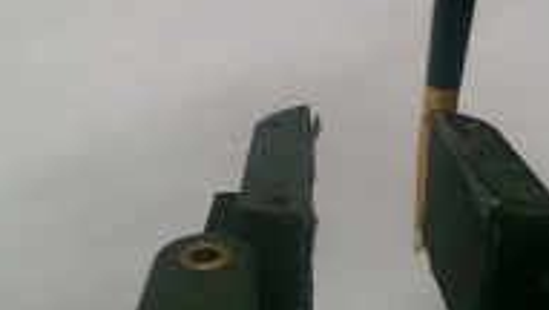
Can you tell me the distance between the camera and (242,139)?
0.246m

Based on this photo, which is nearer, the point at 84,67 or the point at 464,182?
the point at 464,182

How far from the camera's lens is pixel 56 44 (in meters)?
0.267

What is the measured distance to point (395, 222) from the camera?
9.04 inches

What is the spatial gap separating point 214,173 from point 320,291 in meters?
0.059

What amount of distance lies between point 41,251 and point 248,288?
0.140 meters

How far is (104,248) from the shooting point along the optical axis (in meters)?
0.195

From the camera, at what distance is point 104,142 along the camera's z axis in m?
0.229

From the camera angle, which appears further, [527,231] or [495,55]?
[495,55]

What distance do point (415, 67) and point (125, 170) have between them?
0.533 ft

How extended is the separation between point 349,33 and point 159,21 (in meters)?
0.097

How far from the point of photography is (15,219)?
0.646 feet

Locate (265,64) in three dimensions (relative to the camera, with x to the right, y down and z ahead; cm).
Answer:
(-0.4, -4.2, 28.8)

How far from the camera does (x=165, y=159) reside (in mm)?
230

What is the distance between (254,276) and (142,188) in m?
0.153

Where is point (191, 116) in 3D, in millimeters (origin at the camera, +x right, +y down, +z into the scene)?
(-33, -15, 250)

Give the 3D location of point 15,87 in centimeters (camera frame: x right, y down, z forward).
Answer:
(-9.8, -2.6, 24.1)

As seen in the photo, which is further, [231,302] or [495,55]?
[495,55]

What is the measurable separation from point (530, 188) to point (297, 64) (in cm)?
22.1

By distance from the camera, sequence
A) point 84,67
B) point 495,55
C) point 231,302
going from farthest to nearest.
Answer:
point 495,55 > point 84,67 > point 231,302

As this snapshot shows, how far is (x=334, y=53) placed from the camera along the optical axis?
307mm

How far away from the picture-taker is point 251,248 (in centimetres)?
7.5

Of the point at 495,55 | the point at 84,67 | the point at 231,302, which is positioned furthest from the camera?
the point at 495,55
